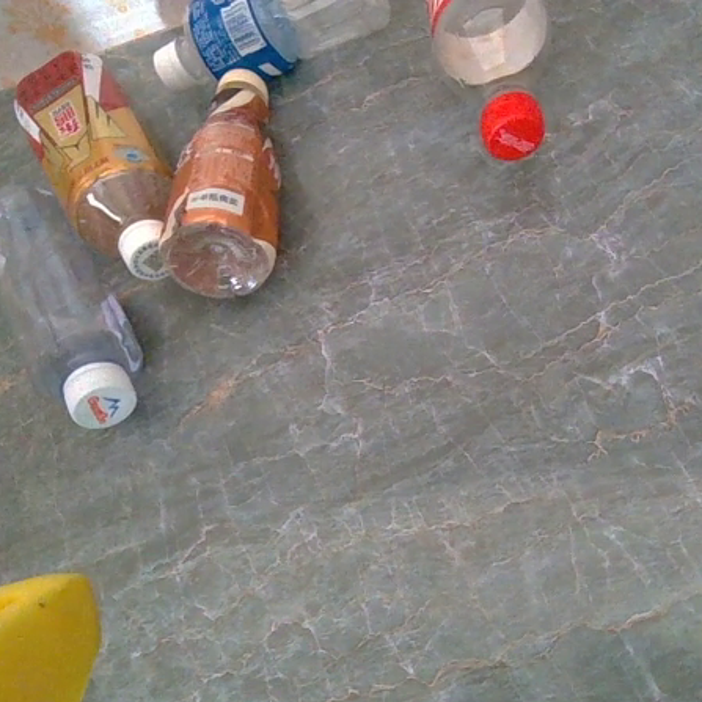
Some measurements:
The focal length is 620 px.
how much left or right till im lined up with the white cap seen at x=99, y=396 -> left 14.9 centimetres
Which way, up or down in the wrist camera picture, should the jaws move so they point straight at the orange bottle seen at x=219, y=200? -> up
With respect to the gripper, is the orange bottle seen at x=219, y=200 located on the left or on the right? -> left
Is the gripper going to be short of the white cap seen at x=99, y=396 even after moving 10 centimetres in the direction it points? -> yes
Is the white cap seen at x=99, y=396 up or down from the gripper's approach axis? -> down
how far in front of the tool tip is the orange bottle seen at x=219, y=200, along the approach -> 23.4 centimetres
